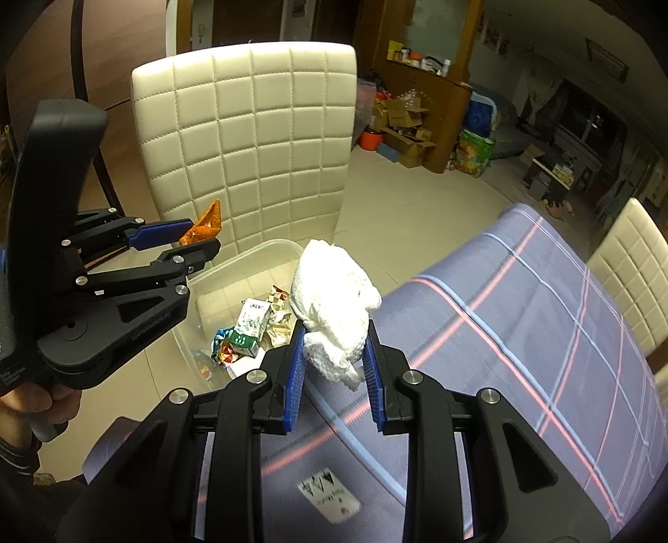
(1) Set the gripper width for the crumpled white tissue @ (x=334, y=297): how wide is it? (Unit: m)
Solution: 0.039 m
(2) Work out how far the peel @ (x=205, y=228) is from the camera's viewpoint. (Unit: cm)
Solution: 17.9 cm
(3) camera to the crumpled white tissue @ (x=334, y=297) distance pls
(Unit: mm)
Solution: 119 mm
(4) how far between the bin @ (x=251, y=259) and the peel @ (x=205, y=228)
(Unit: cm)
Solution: 27.3 cm
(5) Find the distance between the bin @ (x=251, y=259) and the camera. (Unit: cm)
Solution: 44.7 cm
